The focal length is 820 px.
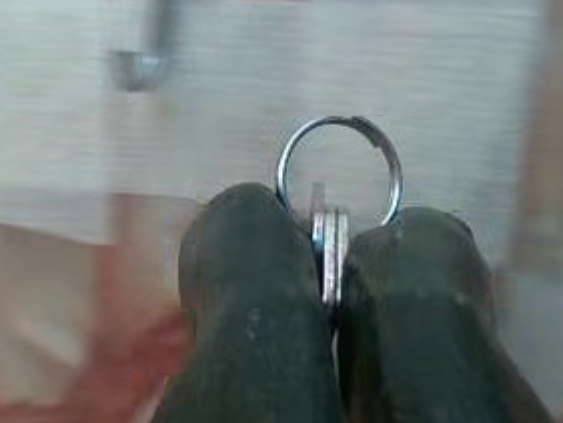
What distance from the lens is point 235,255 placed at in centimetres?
8.7

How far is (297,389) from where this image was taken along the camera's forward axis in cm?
6.3

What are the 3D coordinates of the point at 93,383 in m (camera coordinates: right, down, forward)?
(-0.036, 0.033, 0.152)

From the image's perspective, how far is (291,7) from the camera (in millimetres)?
115

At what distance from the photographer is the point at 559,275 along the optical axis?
124mm

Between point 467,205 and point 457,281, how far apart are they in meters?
0.045

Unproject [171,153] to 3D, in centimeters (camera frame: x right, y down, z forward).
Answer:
(-1.8, -0.9, 12.8)

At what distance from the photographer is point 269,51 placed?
11.8 cm

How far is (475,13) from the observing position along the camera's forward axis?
11.1cm

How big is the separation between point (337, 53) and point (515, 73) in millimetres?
25

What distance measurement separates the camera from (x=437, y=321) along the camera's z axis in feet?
0.229

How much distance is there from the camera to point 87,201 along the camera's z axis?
13.5 cm

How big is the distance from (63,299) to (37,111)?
0.036 metres

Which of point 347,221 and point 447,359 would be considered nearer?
point 447,359

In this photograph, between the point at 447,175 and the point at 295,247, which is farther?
the point at 447,175

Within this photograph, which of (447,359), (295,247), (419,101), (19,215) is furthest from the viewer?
(19,215)

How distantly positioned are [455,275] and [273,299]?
0.020 m
